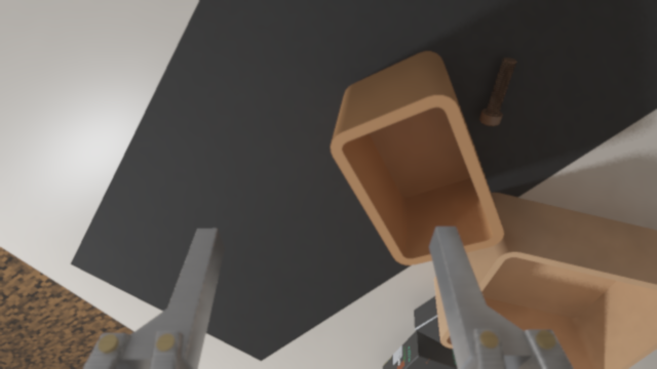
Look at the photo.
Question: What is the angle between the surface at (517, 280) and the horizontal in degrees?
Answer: 0 deg

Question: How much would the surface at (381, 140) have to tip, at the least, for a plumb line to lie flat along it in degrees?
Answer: 89 deg

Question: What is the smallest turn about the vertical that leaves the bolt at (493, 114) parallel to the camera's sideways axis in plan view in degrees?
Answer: 88 deg

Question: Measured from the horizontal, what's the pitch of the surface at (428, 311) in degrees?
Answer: 90 deg

